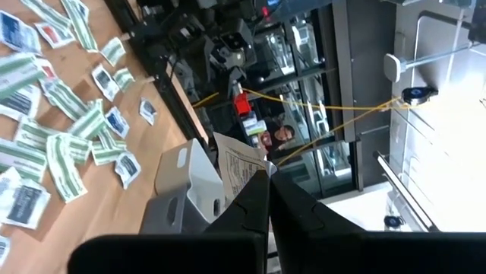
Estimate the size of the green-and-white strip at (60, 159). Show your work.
Physical span ≈ 8.0 cm
Edges: (51, 135), (75, 198)
Span in the image = √((75 - 51)² + (198 - 135)²) = 67 px
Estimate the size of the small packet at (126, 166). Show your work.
Physical span ≈ 4.8 cm
Edges: (120, 154), (133, 179)
Span in the image = √((133 - 120)² + (179 - 154)²) = 28 px
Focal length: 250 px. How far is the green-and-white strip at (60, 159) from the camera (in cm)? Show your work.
Depth = focal length · physical span / span in the image = 250 · 8.0 / 67 = 29.9 cm
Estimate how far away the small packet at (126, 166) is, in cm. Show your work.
Depth = focal length · physical span / span in the image = 250 · 4.8 / 28 = 42.9 cm
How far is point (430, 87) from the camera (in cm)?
295.7
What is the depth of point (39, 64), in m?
0.307
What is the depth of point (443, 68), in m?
2.681
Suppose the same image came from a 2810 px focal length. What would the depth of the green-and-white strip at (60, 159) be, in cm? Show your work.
Depth = focal length · physical span / span in the image = 2810 · 8.0 / 67 = 335.5 cm
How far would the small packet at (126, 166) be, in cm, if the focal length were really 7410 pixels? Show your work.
Depth = focal length · physical span / span in the image = 7410 · 4.8 / 28 = 1270.3 cm
